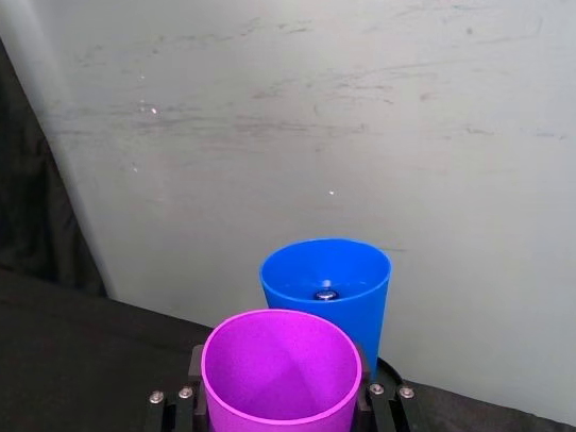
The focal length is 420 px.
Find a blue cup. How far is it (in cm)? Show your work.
Location: (331, 279)
Endpoints: (280, 249), (382, 316)
Size in pixels = √((382 - 280)² + (316 - 249)²) = 122 px
Real size ≈ 6.3 cm
Depth = focal length × real size / size in pixels = 420 × 6.3 / 122 = 21.7 cm
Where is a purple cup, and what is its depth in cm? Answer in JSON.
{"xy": [282, 369], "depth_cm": 15.3}
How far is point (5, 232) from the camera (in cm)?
79.3
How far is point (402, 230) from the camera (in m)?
0.62
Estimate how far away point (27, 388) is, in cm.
41.5
